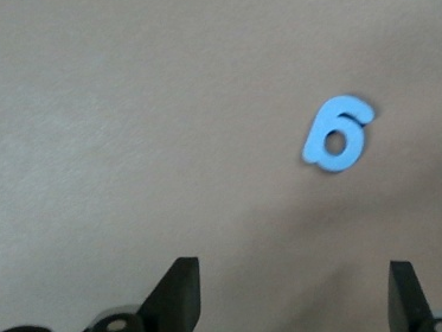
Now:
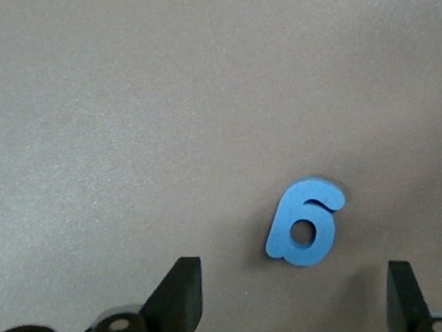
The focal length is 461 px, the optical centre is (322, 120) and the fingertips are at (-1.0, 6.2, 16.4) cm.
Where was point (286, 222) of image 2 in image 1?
[321, 132]
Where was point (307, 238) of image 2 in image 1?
[339, 146]
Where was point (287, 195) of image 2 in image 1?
[323, 108]
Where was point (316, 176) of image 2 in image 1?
[350, 93]
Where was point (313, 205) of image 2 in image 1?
[345, 118]
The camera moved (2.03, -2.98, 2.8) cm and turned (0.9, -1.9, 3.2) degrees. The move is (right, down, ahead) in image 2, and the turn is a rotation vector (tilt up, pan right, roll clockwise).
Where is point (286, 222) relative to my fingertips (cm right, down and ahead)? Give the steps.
Same point in image 1: (321, 132)
Lens distortion: small
With the camera's turn undone = (321, 132) rotated by (-0.9, 1.9, -3.2) degrees = (337, 139)
Disparity in y = 139 − 222 = -83 px
Pixels from centre = 139 − 120 = 19 px
Depth = (focal length × move down − pixels from centre × move ahead) ÷ disparity = (461 × (-2.98) − 19 × 2.8) ÷ (-83) = (-1373.78 − 53.2) ÷ (-83) = -1426.98 ÷ (-83) = 17.2 cm
Right of the camera = (x − centre x) × depth ÷ focal length = (286 − 322) × 17.2 ÷ 461 = -1.3 cm
Down from the camera = (y − centre y) × depth ÷ focal length = (222 − 120) × 17.2 ÷ 461 = 3.8 cm
Offset = (right, down, depth) − fingertips = (-1.3, 3.8, 17.2) − (-1.0, 6.2, 16.4) = (-0.3, -2.4, 0.8) cm
Would the fingertips close on that exact spot? no
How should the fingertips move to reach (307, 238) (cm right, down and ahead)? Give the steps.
Same point in image 1: (339, 146)
Lens distortion: small
With the camera's turn undone = (339, 146) rotated by (-0.9, 1.9, -3.2) degrees = (356, 152)
Disparity in y = 152 − 238 = -86 px
Pixels from centre = 152 − 120 = 32 px
Depth = (focal length × move down − pixels from centre × move ahead) ÷ disparity = (461 × (-2.98) − 32 × 2.8) ÷ (-86) = (-1373.78 − 89.6) ÷ (-86) = -1463.38 ÷ (-86) = 17.0 cm
Right of the camera = (x − centre x) × depth ÷ focal length = (307 − 322) × 17.0 ÷ 461 = -0.6 cm
Down from the camera = (y − centre y) × depth ÷ focal length = (238 − 120) × 17.0 ÷ 461 = 4.4 cm
Offset = (right, down, depth) − fingertips = (-0.6, 4.4, 17.0) − (-1.0, 6.2, 16.4) = (0.4, -1.8, 0.6) cm
Would the fingertips close on that exact spot? maybe
